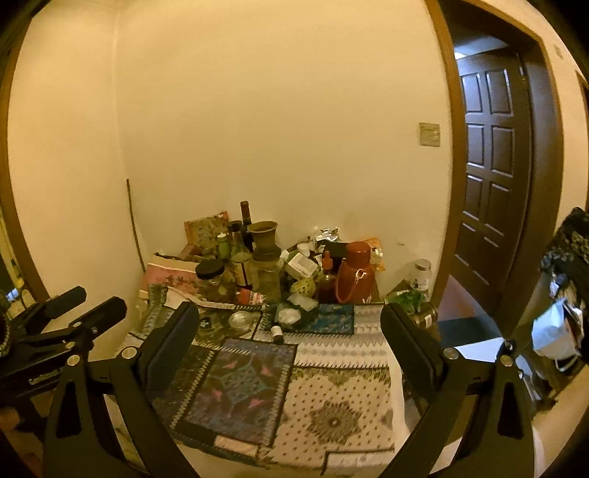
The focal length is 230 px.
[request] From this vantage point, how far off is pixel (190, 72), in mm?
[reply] 684 mm
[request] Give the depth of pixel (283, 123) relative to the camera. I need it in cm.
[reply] 73.7 cm
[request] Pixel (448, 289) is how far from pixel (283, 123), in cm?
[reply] 182.9 cm
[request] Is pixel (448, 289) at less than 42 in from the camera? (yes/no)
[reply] No
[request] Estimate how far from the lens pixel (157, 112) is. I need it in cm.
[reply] 78.3 cm
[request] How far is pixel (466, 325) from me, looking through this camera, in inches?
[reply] 46.6 in
